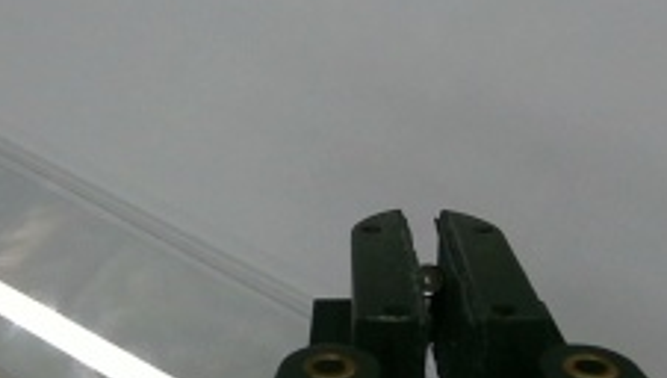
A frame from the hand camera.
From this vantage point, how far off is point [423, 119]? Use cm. 20.3
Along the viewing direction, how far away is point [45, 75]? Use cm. 21.1
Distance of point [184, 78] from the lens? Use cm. 21.1
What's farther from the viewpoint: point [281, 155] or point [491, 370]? point [281, 155]
